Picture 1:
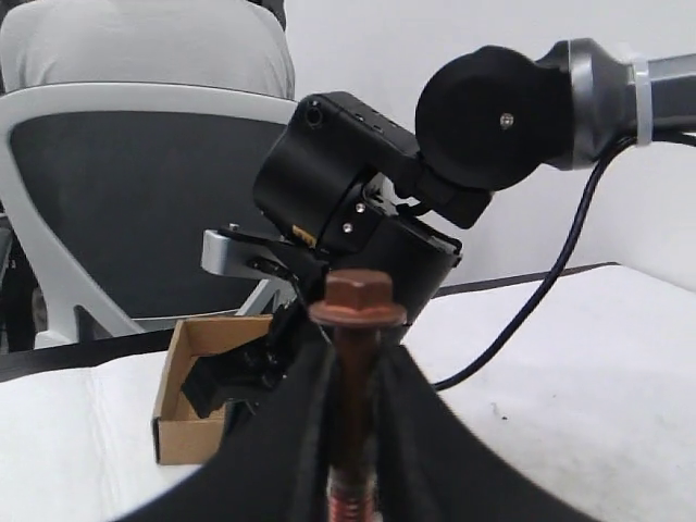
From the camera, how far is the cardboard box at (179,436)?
Approx. 383 millimetres

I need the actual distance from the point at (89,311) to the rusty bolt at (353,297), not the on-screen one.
Approx. 759 millimetres

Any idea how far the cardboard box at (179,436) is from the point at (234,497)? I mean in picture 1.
Approx. 356 millimetres

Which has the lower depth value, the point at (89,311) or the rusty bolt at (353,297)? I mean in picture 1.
The rusty bolt at (353,297)

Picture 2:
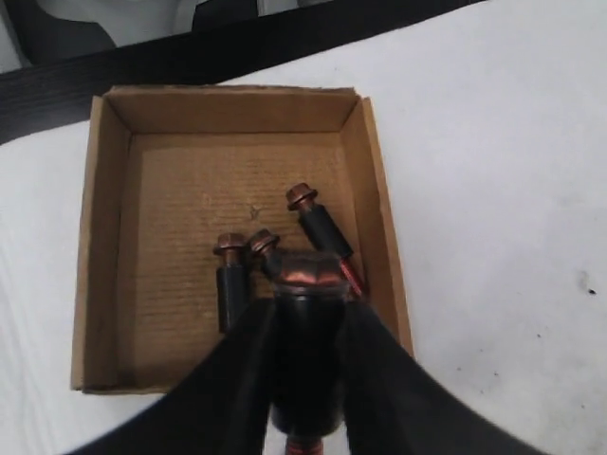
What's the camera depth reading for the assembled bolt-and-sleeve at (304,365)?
Approx. 107 millimetres

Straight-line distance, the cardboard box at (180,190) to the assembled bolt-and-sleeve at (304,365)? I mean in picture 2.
Approx. 202 millimetres

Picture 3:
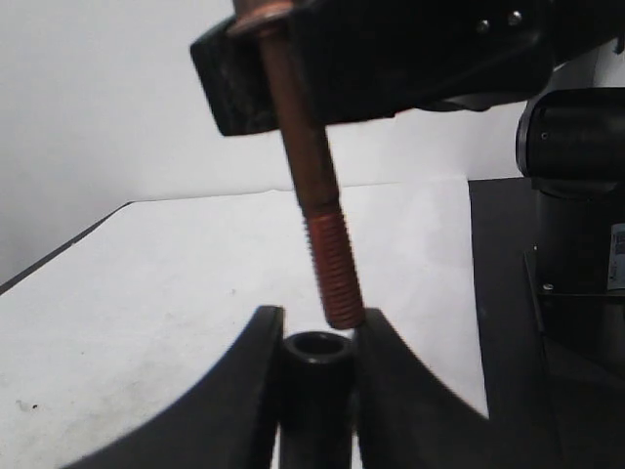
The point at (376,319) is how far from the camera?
Approx. 109 millimetres

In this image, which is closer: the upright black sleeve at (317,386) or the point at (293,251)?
The upright black sleeve at (317,386)

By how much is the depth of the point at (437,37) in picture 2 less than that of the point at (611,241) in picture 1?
552 millimetres

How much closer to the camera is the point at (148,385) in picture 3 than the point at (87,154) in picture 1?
240 millimetres

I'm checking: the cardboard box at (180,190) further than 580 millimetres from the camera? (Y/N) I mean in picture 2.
N

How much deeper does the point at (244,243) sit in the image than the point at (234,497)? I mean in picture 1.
Approx. 240 millimetres

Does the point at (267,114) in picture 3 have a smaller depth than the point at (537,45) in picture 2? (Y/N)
Y

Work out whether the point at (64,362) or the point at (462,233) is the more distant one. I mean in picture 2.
The point at (462,233)

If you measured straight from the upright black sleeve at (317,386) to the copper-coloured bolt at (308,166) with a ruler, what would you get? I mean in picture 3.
Approx. 46 millimetres

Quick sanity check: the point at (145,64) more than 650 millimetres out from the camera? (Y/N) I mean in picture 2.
N

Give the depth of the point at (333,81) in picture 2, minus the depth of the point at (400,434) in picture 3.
265 millimetres

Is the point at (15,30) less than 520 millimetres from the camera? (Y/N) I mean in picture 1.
N

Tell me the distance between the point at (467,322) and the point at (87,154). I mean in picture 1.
Approx. 503 millimetres

